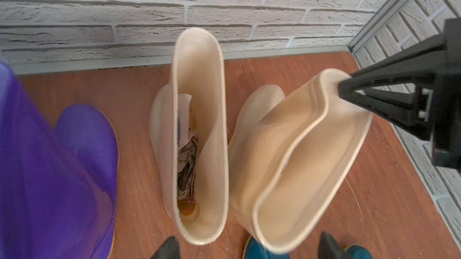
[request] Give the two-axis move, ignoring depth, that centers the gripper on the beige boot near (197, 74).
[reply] 5.5 cm left, 2.0 cm up
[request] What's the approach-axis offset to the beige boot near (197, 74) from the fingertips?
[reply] 16.1 cm
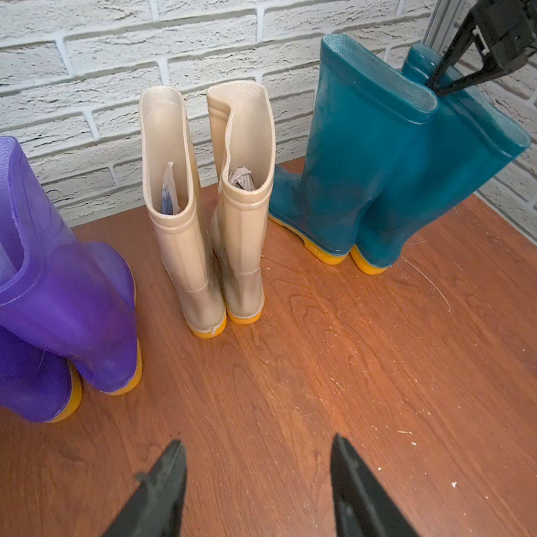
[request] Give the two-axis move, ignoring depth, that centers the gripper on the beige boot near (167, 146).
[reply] 9.7 cm left, 6.0 cm up
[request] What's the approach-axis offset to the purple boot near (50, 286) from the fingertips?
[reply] 12.0 cm
